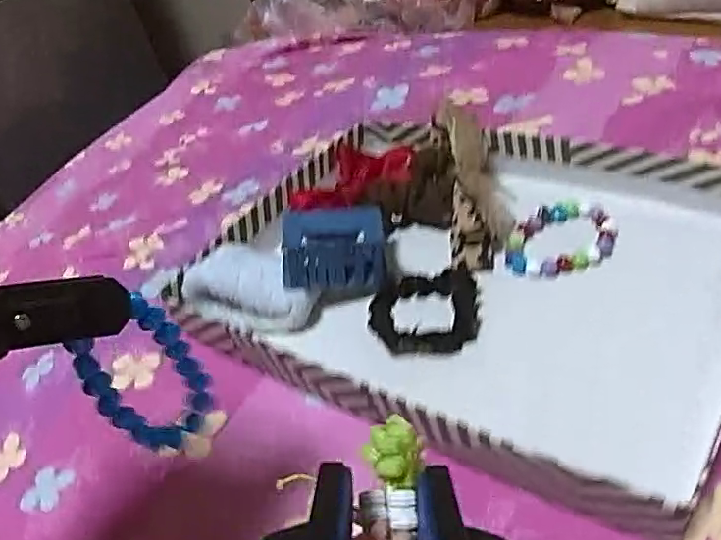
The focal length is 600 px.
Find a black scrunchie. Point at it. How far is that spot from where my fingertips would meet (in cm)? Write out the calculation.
Where the fingertips would meet: at (378, 493), depth ~ 12.9 cm
Black scrunchie: at (452, 282), depth ~ 33.3 cm
Ahead = object depth - fingertip depth = 33.3 - 12.9 = 20.4 cm
Right of the fingertips ~ 4.3 cm
Down from the fingertips ~ -6.2 cm
Distance = sqrt(ahead**2 + right**2 + down**2) = sqrt(20.4**2 + 4.3**2 + (-6.2)**2) = 21.8 cm
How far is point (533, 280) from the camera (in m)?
0.334
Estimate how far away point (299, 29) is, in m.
0.883
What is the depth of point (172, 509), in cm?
29.0
